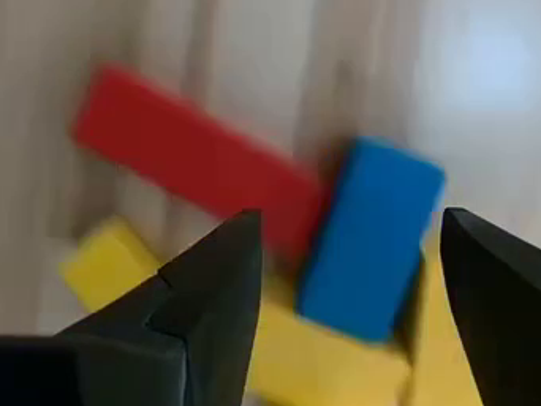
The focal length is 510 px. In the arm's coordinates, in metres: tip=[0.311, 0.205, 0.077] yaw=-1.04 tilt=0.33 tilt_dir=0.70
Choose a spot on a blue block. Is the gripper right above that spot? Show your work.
Blue block: pixel (372, 237)
Going straight down, the gripper lands at: (347, 201)
Offset right in the picture ≈ 0.007 m
Offset up in the picture ≈ -0.011 m
Picture right, in the arm's axes = (cos(yaw), sin(yaw)) = (cos(-1.04), sin(-1.04)) = (0.506, -0.862)
Picture up, in the arm's axes = (-sin(yaw), cos(yaw)) = (0.862, 0.506)
Move = offset right × picture right + offset up × picture up = 0.007 × (0.506, -0.862) + (-0.011) × (0.862, 0.506) = (-0.006, -0.012) m
Goal = tip + move = (0.311, 0.205) + (-0.006, -0.012) = (0.305, 0.193) m
Length of the move = √((-0.006)² + (-0.012)²) = 0.013 m
Lined up (within 0.02 m)? 0.013 < 0.02, so yes
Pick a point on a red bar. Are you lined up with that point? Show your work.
Red bar: pixel (190, 158)
Going straight down, the gripper lands at: (347, 201)
Offset right in the picture ≈ -0.052 m
Offset up in the picture ≈ 0.012 m
Picture right, in the arm's axes = (cos(yaw), sin(yaw)) = (cos(-1.04), sin(-1.04)) = (0.506, -0.862)
Picture up, in the arm's axes = (-sin(yaw), cos(yaw)) = (0.862, 0.506)
Move = offset right × picture right + offset up × picture up = -0.052 × (0.506, -0.862) + 0.012 × (0.862, 0.506) = (-0.016, 0.051) m
Goal = tip + move = (0.311, 0.205) + (-0.016, 0.051) = (0.295, 0.256) m
Length of the move = √((-0.016)² + 0.051²) = 0.053 m
Lined up (within 0.02 m)? 0.053 ≥ 0.02, so no
